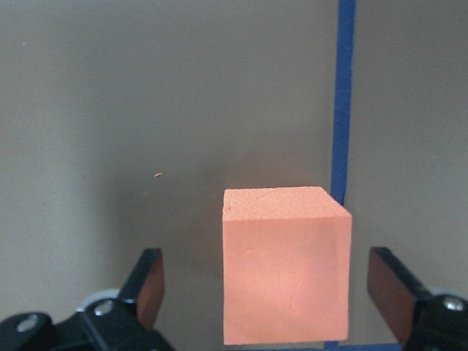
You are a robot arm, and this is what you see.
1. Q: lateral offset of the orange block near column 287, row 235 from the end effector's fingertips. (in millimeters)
10 millimeters right
